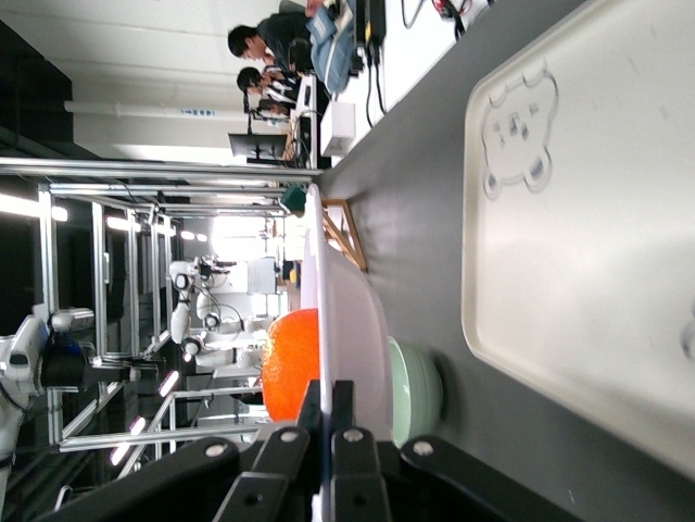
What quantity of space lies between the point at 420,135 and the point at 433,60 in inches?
4.03

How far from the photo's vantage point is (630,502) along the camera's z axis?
256 mm

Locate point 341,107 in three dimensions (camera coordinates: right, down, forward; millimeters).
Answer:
(-24, -410, 1107)

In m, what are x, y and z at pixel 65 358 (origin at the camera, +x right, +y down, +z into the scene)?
(-0.453, 0.152, 0.661)

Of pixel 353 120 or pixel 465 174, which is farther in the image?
pixel 353 120

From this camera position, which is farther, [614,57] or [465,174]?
[465,174]

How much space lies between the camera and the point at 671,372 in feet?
0.749

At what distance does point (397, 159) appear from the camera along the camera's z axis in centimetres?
70.3

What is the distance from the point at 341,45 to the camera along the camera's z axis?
1.053m

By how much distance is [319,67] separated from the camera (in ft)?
3.931

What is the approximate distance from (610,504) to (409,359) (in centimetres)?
26.5

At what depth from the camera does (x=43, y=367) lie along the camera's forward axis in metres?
0.656

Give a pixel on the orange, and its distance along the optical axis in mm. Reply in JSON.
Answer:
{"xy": [291, 364], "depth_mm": 202}

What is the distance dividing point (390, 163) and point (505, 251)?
1.313 ft

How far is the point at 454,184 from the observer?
49.3 centimetres

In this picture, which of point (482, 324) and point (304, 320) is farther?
point (482, 324)

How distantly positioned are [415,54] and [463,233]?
14.20 inches

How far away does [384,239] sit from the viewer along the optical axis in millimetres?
775
